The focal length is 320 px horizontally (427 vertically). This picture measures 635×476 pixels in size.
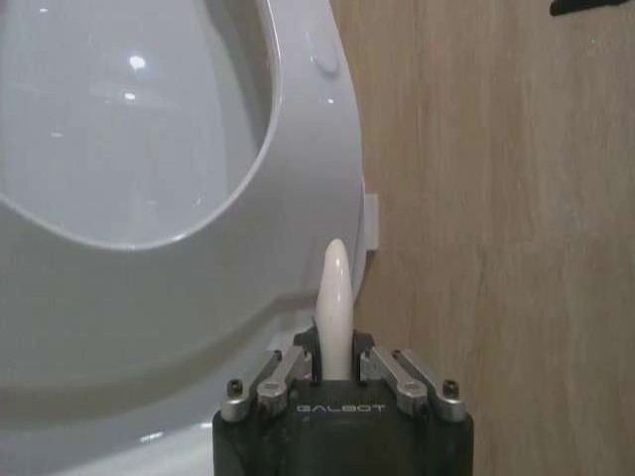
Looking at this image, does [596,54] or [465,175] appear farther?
[465,175]

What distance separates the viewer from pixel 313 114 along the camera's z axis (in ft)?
0.84

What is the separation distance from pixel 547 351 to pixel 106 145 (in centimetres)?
53.8

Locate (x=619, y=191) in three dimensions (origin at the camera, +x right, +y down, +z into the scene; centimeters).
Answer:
(35.9, -4.5, 38.0)

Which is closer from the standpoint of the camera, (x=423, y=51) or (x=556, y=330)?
(x=556, y=330)

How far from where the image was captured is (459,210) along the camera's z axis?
0.54 meters

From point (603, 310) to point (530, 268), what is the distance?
0.09 meters

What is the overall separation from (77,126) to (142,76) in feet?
0.18

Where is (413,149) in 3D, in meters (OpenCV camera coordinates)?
(0.179, -0.132, 0.607)

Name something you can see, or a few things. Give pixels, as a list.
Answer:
- toilet brush (334, 297)

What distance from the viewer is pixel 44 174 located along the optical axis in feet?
0.68

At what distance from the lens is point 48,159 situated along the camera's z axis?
0.21m

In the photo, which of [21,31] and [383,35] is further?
[383,35]

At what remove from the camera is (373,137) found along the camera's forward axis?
685mm

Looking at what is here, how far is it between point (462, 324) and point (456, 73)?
0.32m

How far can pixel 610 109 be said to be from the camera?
0.39m

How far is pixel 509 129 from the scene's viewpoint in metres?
0.47

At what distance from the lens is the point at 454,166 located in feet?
1.78
